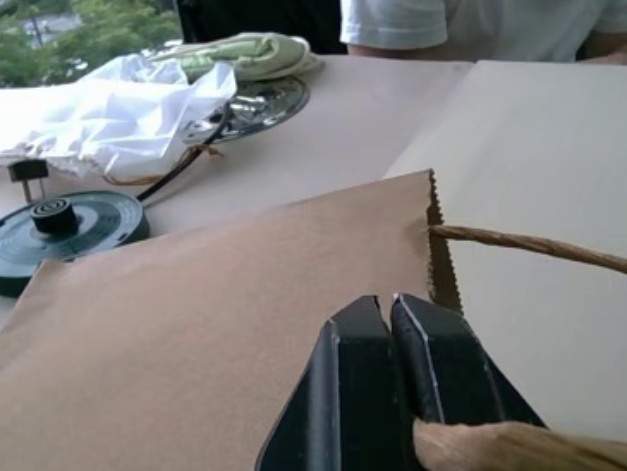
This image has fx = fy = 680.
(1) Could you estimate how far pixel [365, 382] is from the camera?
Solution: ~7 centimetres
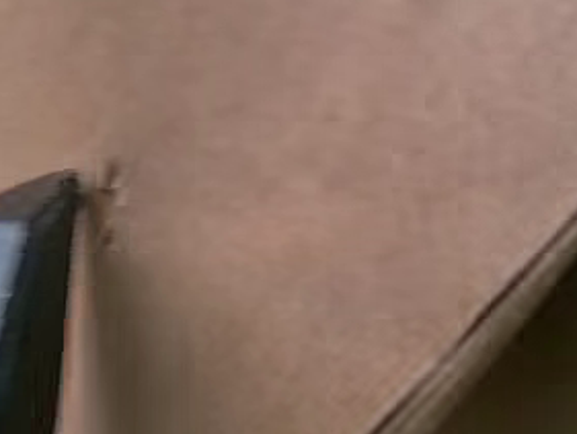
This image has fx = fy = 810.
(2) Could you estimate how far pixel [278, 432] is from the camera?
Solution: ~7 centimetres
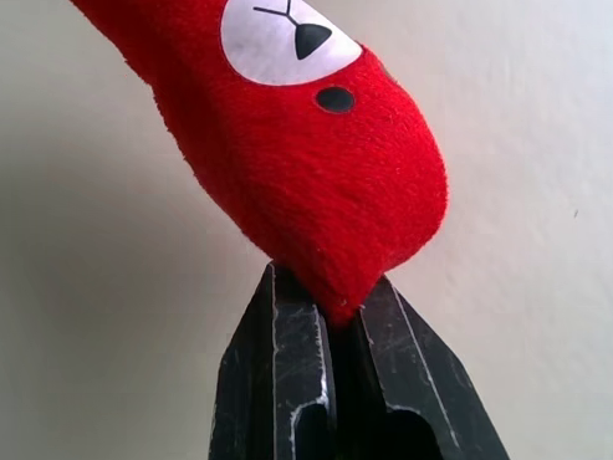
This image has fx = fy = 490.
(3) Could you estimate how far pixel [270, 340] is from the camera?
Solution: ~7 centimetres
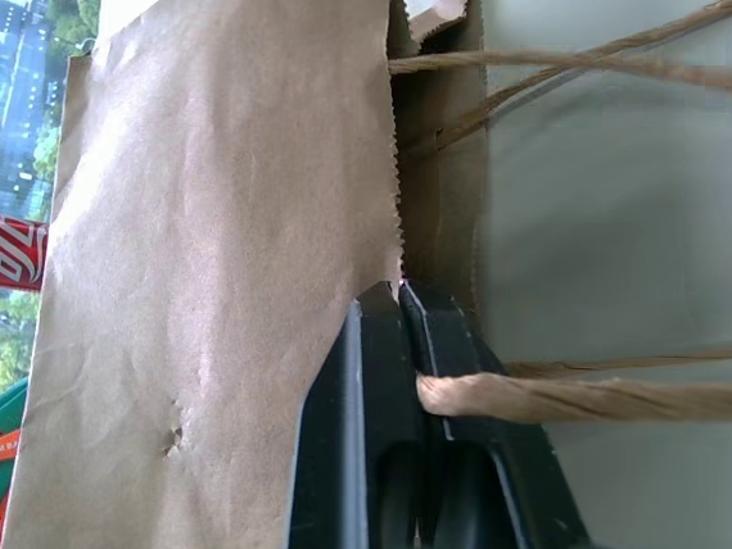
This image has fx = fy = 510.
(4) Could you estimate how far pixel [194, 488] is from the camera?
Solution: ~12 centimetres
